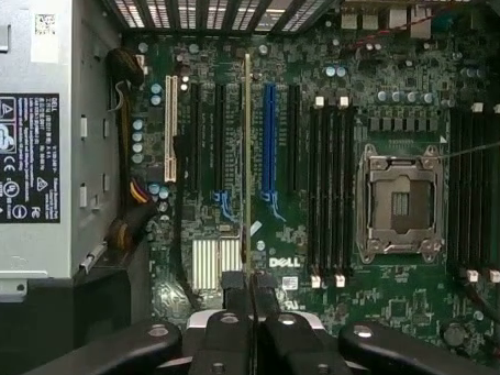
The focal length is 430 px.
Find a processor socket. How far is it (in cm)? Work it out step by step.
Location: (399, 188)
Edge pixels: (400, 157), (400, 253)
Size in pixels = 253 - 157 = 96 px
Physical size ≈ 8.2 cm
Distance = focal length * physical size / size in pixels = 430 * 8.2 / 96 = 36.7 cm
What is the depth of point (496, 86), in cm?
37.8
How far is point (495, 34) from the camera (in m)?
0.377
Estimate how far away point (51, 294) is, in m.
0.213
